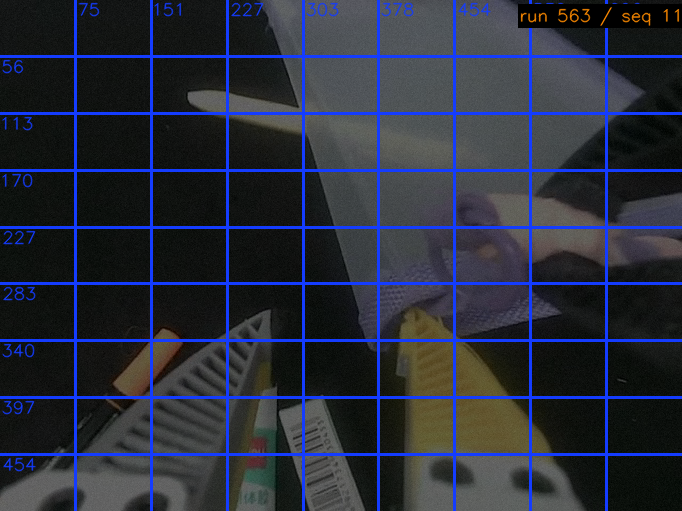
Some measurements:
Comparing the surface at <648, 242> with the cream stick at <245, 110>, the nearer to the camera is the surface at <648, 242>.
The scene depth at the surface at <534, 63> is 256 mm.
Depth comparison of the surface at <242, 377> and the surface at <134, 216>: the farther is the surface at <134, 216>.
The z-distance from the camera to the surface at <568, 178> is 106 mm.
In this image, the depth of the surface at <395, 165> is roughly 226 mm.
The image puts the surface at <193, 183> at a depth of 227 mm.
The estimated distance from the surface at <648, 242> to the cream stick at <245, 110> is 191 mm.
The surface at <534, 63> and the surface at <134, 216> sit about 215 mm from each other.
